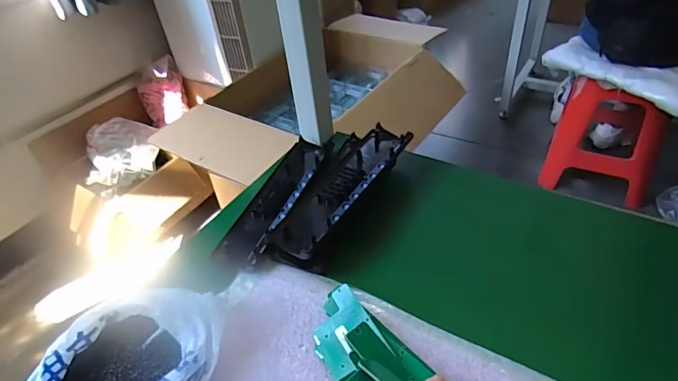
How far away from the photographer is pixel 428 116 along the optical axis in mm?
1472

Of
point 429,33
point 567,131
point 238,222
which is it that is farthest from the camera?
point 429,33

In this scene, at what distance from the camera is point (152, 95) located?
1.875 meters

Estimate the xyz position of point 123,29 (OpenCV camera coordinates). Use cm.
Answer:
(-82.3, -61.7, 163.3)

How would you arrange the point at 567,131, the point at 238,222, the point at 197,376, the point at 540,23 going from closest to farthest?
1. the point at 197,376
2. the point at 238,222
3. the point at 567,131
4. the point at 540,23

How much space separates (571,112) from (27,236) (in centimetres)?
213.7

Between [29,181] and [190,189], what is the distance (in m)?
0.616

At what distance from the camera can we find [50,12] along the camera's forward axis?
1477mm

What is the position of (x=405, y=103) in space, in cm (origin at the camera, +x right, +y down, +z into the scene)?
(22.8, -30.1, 147.1)

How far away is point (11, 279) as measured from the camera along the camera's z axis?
1.599 meters

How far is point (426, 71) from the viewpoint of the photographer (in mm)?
1614

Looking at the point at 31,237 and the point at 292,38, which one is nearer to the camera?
the point at 292,38

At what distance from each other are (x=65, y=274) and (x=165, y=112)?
0.778 meters

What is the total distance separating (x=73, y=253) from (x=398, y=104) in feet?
4.271

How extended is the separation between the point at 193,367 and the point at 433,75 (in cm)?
145.7

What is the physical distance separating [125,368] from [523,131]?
6.772ft

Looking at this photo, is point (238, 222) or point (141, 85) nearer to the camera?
point (238, 222)

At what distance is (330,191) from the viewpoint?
538mm

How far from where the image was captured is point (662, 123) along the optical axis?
1.347m

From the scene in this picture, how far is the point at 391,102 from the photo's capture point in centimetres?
144.8

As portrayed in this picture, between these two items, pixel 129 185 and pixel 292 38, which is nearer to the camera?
pixel 292 38

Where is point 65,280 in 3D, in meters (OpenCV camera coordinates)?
(-0.991, 0.325, 1.549)

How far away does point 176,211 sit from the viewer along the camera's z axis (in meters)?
1.643
